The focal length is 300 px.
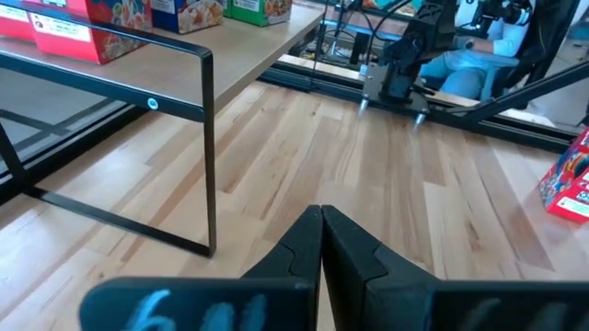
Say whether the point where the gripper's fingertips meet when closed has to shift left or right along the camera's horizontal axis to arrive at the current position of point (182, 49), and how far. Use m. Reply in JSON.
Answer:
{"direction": "left", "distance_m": 0.072}

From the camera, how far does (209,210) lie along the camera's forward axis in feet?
0.753

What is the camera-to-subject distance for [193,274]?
0.827 feet

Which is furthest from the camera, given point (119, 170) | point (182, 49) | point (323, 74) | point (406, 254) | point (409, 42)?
point (323, 74)

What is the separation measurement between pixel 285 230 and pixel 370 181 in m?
0.146

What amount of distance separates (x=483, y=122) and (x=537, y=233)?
26.3 cm

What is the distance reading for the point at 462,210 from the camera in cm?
37.3

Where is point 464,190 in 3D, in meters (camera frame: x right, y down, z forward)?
(0.230, 0.031, 0.406)

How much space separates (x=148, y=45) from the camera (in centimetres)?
24.6

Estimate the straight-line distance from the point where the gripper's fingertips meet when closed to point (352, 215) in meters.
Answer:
0.237

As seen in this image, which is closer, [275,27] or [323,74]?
[275,27]

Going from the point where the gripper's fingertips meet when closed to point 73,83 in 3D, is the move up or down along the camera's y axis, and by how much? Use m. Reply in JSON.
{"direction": "up", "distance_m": 0.075}

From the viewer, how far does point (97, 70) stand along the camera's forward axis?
7.72 inches

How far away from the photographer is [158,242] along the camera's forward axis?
0.272 metres

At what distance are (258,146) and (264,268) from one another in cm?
36.1

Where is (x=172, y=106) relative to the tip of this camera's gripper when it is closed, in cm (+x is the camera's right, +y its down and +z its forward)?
(-8.7, -5.7, 7.4)

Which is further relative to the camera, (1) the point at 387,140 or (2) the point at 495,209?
(1) the point at 387,140

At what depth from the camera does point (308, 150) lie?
42.9cm

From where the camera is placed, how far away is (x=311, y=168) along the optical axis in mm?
395

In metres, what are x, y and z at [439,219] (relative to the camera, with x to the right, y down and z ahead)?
(0.170, 0.061, 0.353)

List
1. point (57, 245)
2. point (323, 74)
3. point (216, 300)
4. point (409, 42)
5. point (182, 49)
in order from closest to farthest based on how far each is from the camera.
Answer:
point (216, 300), point (182, 49), point (57, 245), point (409, 42), point (323, 74)

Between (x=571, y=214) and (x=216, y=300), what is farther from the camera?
(x=571, y=214)

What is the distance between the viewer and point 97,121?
0.373 meters

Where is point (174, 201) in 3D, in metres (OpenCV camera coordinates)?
(-0.129, 0.036, 0.314)

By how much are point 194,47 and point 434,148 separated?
43.3 centimetres

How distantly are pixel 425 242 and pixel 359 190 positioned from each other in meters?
0.096

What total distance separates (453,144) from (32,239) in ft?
1.855
